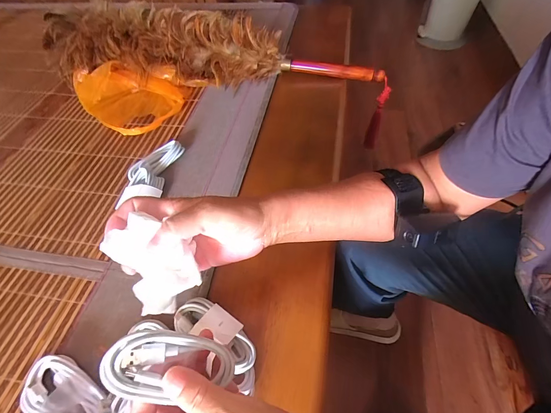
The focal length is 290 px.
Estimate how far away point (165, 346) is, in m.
0.205
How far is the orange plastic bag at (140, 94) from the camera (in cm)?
57.2
